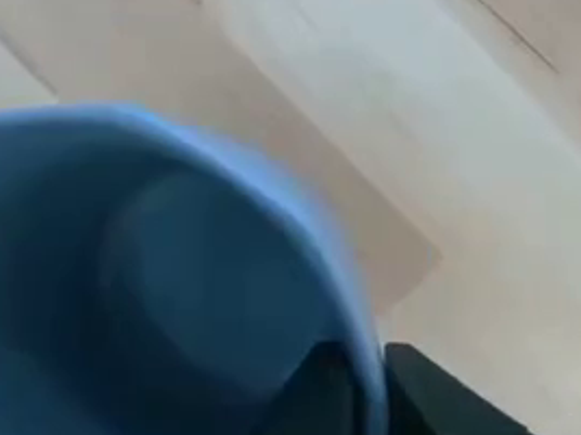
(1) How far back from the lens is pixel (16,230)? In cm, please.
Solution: 13.2cm.
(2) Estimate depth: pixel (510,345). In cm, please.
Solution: 18.5cm.
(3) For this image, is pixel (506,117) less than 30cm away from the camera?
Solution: Yes.
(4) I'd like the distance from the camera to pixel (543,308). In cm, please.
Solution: 18.3cm.
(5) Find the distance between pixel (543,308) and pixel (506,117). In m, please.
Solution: 0.051m.
